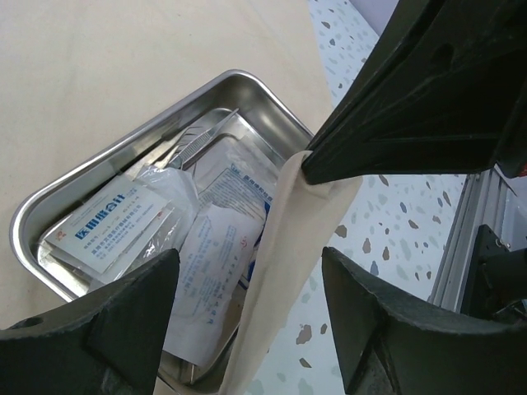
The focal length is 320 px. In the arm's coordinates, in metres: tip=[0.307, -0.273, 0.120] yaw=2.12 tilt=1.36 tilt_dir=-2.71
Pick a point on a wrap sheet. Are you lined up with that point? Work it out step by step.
Wrap sheet: at (283, 239)
Going straight down, the gripper lands at: (193, 289)
Gap right in the image ≈ 0.018 m
Gap up in the image ≈ 0.010 m
Image right, in the arm's axes = (cos(yaw), sin(yaw)) = (cos(2.12), sin(2.12)) = (-0.522, 0.853)
Image up, in the arm's axes = (-sin(yaw), cos(yaw)) = (-0.853, -0.522)
Move = gap right × image right + gap up × image up = 0.018 × (-0.522, 0.853) + 0.010 × (-0.853, -0.522) = (-0.018, 0.010) m
Target = tip + move = (0.307, -0.273) + (-0.018, 0.010) = (0.289, -0.263) m
Distance to move = √((-0.018)² + 0.010²) = 0.021 m
Lined up (within 0.02 m)? 0.021 ≥ 0.02, so no
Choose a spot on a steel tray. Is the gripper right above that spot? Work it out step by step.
Steel tray: at (255, 85)
Going straight down, the gripper lands at: (193, 289)
Gap right in the image ≈ 0.035 m
Gap up in the image ≈ 0.193 m
Image right, in the arm's axes = (cos(yaw), sin(yaw)) = (cos(2.12), sin(2.12)) = (-0.522, 0.853)
Image up, in the arm's axes = (-sin(yaw), cos(yaw)) = (-0.853, -0.522)
Move = gap right × image right + gap up × image up = 0.035 × (-0.522, 0.853) + 0.193 × (-0.853, -0.522) = (-0.183, -0.071) m
Target = tip + move = (0.307, -0.273) + (-0.183, -0.071) = (0.124, -0.344) m
Distance to move = √((-0.183)² + (-0.071)²) = 0.196 m
Lined up (within 0.02 m)? 0.196 ≥ 0.02, so no
